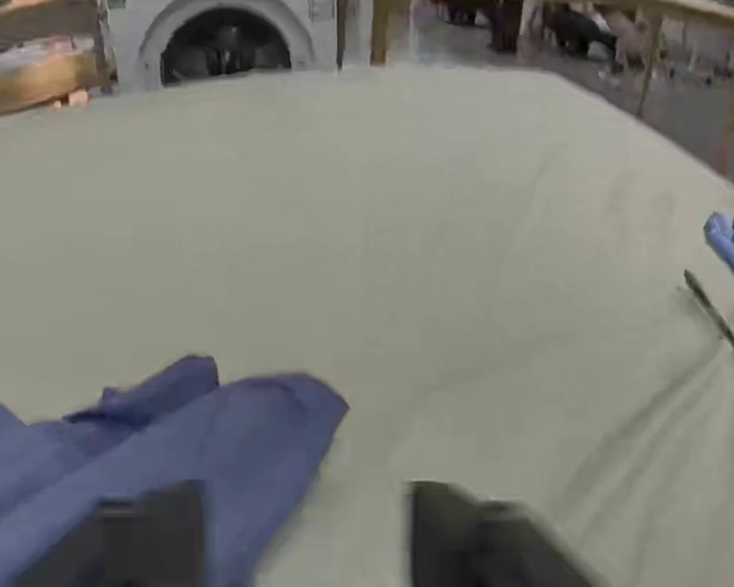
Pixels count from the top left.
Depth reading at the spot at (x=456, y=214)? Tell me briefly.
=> It's roughly 45.6 cm from the lens.
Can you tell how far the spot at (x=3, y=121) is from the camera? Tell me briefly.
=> Its depth is about 70.6 cm.
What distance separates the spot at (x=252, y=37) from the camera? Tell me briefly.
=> That's 117.8 cm.
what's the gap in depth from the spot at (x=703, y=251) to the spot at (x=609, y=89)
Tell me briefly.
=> 257.8 cm behind.
